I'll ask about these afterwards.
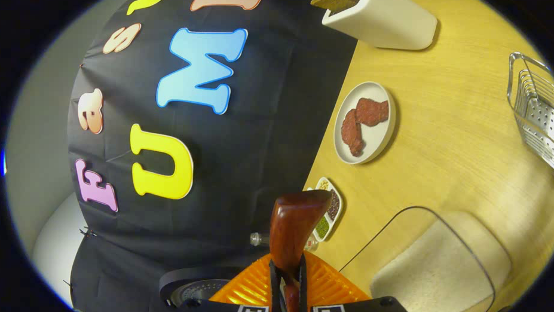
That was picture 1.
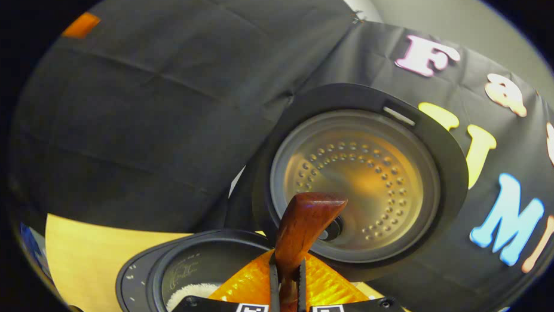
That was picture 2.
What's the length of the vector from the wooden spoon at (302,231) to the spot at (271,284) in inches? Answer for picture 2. That's roughly 1.6in.
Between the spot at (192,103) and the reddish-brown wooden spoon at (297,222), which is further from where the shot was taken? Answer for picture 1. The spot at (192,103), by depth.
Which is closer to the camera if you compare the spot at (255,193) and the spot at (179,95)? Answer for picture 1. It looks like the spot at (179,95) is nearer.
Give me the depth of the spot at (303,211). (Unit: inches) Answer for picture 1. 3.5in or so.
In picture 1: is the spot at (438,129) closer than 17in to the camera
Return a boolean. true
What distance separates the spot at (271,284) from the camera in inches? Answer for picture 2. About 3.3in from the camera.
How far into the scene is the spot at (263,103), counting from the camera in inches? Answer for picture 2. Roughly 32.8in.
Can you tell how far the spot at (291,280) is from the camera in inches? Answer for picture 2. Maybe 4.0in.
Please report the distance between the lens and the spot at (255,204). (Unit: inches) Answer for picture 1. Somewhere near 30.8in.
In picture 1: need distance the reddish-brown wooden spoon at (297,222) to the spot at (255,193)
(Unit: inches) Just about 27.5in.
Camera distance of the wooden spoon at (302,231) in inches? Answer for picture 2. Around 3.7in.
